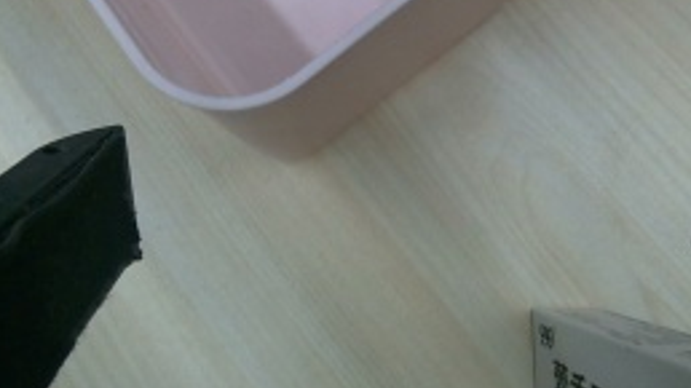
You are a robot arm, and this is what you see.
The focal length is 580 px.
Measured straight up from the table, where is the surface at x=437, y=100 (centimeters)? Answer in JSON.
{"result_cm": 0.0}
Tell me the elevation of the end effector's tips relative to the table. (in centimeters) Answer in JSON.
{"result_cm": 14.1}
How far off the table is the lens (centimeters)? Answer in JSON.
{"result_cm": 25.2}
